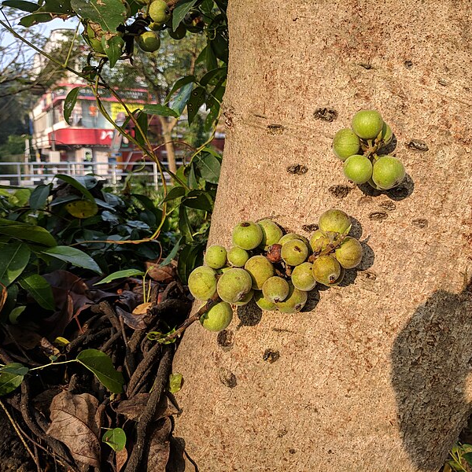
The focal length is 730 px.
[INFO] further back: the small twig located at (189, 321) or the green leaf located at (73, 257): green leaf
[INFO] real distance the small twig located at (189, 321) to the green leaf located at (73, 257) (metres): 0.22
